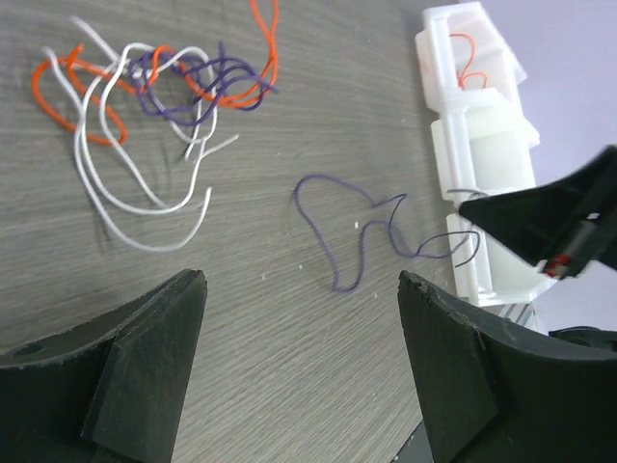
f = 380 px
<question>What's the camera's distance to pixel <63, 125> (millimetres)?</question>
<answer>Around 157 millimetres.</answer>
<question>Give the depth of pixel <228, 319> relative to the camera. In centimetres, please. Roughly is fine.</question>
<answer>Around 20 centimetres.</answer>
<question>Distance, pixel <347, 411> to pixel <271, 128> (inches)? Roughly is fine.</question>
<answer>Around 8 inches.</answer>
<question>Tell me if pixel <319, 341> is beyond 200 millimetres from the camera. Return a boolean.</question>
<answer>True</answer>
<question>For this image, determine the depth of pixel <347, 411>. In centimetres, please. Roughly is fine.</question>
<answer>Around 27 centimetres.</answer>
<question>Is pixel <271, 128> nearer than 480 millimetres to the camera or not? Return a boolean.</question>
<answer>True</answer>
